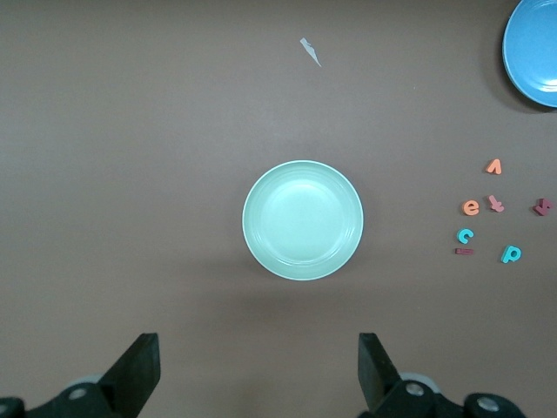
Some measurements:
- width across the green plate @ 302,219: 19.8 centimeters
- sensor-to-blue plate @ 535,52 distance: 54.1 centimeters
